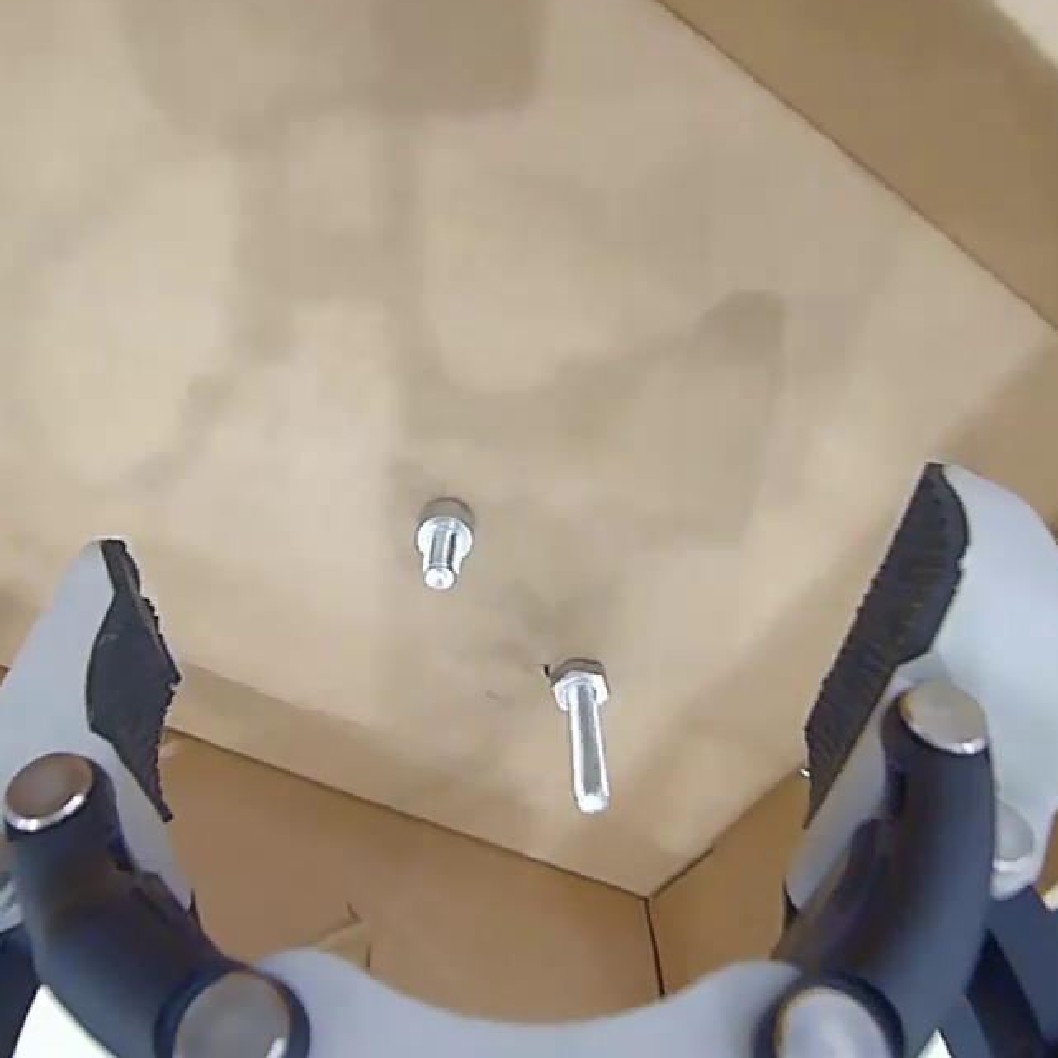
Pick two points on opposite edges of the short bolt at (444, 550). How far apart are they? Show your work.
True span ≈ 2.1 cm
Endpoints: (444, 500), (444, 591)
Span in pixels = 591 - 500 = 91 px
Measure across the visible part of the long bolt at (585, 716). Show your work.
True span ≈ 3.7 cm
Endpoints: (573, 661), (605, 809)
Span in pixels = √((605 - 573)² + (809 - 661)²) = 151 px
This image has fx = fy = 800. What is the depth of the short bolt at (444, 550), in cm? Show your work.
Distance = focal length · true span / span in pixels = 800 · 2.1 / 91 = 18.5 cm
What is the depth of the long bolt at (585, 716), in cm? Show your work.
Distance = focal length · true span / span in pixels = 800 · 3.7 / 151 = 19.6 cm
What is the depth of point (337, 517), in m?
0.180
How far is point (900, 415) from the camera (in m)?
0.171
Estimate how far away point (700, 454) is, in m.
0.175
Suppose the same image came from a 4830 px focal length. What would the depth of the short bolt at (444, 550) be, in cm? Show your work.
Distance = focal length · true span / span in pixels = 4830 · 2.1 / 91 = 111.5 cm
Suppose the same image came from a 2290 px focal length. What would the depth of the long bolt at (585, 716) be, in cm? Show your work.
Distance = focal length · true span / span in pixels = 2290 · 3.7 / 151 = 56.1 cm
